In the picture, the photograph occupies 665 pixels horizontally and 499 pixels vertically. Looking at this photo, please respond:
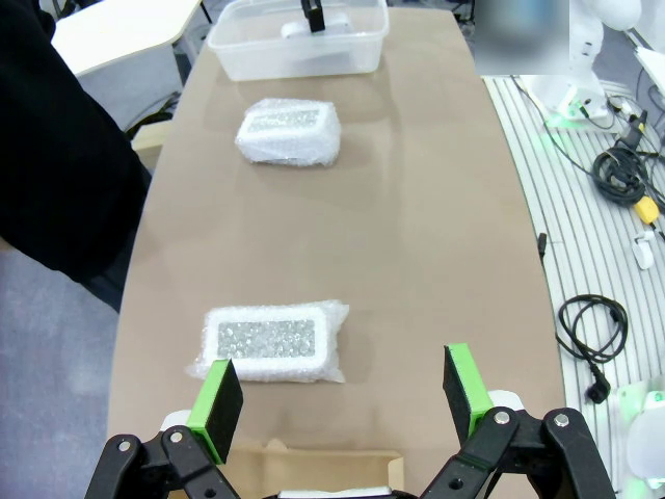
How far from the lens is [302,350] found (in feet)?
1.291

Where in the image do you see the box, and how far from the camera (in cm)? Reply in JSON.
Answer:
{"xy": [334, 458], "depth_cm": 39.0}

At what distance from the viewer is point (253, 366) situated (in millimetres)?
387

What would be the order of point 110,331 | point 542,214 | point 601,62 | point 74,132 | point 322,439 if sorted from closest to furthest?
point 322,439, point 74,132, point 542,214, point 110,331, point 601,62

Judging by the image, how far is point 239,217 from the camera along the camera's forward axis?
53.7 centimetres

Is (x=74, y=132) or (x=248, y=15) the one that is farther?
(x=248, y=15)

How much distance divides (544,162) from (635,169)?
9.56 inches

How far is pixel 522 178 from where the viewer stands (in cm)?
69.8

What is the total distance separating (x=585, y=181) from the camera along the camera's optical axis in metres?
0.690

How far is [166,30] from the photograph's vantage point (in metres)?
0.815

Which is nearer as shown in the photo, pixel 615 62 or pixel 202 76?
pixel 202 76

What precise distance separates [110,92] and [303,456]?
267.5 cm

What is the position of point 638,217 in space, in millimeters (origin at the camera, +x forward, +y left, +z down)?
(641, -668, -83)

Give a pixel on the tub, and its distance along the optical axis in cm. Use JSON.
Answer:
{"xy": [235, 51], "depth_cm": 58.6}

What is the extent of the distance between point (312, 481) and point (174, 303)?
0.295 meters

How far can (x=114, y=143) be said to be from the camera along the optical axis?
596 mm

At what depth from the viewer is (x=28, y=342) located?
4.764ft

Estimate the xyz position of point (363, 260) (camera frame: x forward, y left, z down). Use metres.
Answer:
(0.496, -0.035, 0.006)

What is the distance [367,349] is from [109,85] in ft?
8.907
